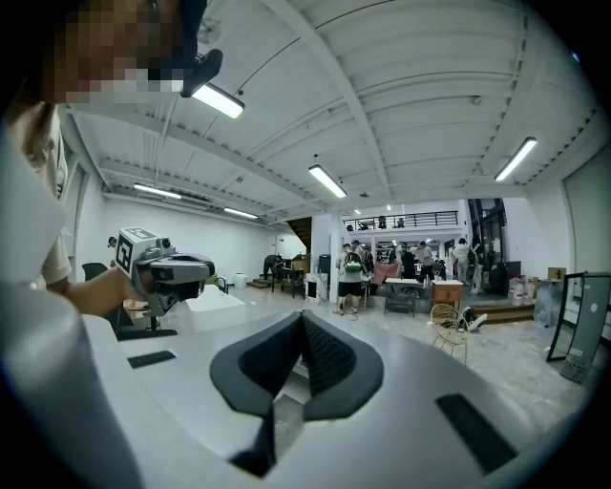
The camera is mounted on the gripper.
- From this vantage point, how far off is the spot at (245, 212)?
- 4.69m or so.
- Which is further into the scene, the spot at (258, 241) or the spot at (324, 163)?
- The spot at (258, 241), it's more distant.
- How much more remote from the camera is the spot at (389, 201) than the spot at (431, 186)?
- Approximately 0.79m.
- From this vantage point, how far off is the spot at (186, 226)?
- The depth is 4.28m.
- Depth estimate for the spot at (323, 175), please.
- Approximately 2.20m.
